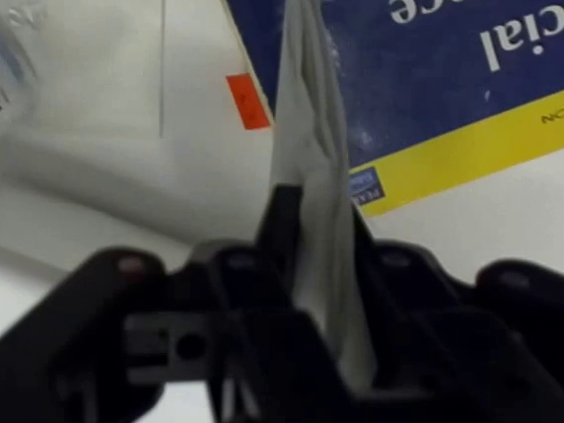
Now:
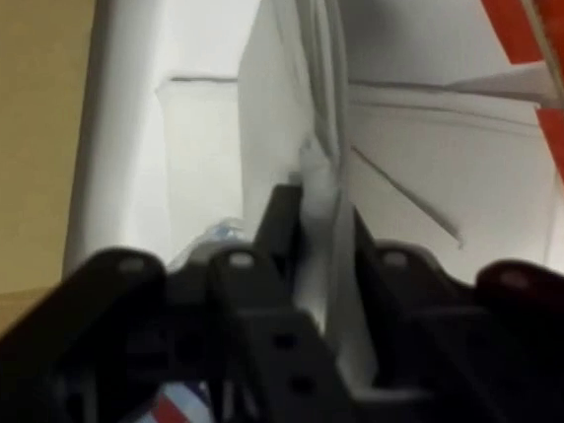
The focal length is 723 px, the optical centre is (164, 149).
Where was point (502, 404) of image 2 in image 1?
on the gripper
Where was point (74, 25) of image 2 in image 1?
out of view
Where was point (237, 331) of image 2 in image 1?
on the gripper
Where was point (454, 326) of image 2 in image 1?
on the gripper
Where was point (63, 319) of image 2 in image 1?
on the gripper
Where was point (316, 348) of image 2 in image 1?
on the gripper
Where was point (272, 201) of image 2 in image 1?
on the gripper
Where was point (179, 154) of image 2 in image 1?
out of view
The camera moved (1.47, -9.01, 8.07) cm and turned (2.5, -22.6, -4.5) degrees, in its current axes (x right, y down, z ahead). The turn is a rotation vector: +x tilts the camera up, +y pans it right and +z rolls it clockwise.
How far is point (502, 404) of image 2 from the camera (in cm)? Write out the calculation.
Match in image 1: it moves with the camera, so can't triangulate
Estimated depth ≈ 8.5 cm
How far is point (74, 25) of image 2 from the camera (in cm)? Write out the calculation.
Match in image 1: out of view, so can't triangulate
Estimated depth ≈ 22.5 cm
